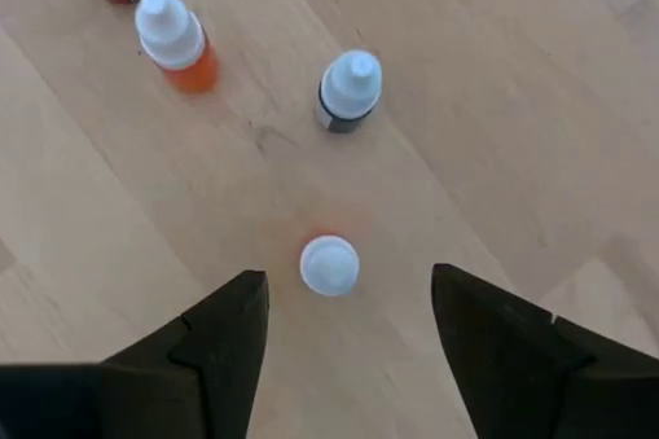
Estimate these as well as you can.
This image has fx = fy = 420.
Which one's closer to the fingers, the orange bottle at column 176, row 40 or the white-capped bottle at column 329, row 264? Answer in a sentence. The fingertips lie closer to one of the orange bottle at column 176, row 40 and the white-capped bottle at column 329, row 264: the white-capped bottle.
